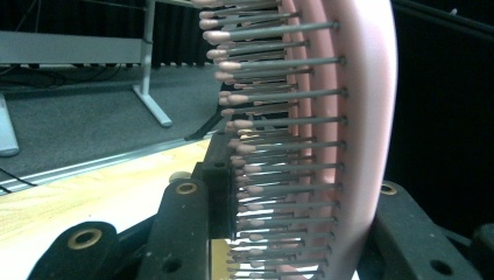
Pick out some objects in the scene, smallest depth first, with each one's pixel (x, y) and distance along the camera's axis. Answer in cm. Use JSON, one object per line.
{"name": "white metal table leg", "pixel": [8, 142], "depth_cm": 109.3}
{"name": "white metal table leg", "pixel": [142, 90], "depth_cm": 169.7}

